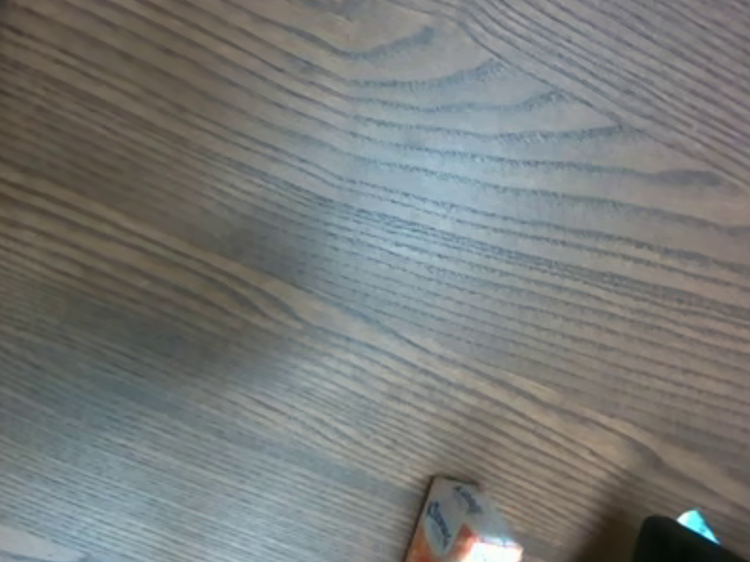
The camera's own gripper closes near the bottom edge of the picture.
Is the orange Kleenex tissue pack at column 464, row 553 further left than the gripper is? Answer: no
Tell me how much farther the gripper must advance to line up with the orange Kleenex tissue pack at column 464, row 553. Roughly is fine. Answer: about 12 centimeters
